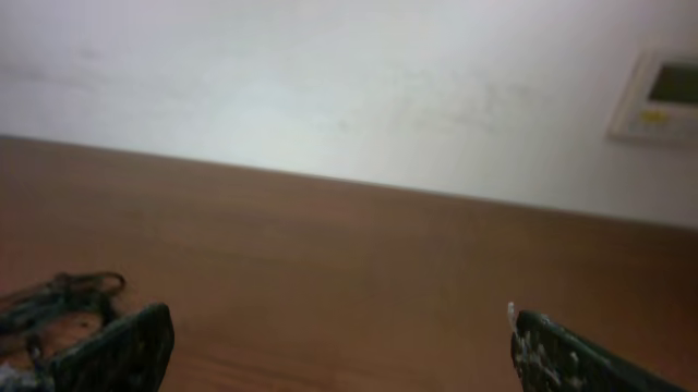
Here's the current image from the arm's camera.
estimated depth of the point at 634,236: 552 mm
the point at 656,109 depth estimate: 533 mm
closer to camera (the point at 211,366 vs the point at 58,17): the point at 211,366
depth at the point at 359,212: 539 mm
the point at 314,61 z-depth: 563 mm
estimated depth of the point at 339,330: 329 mm
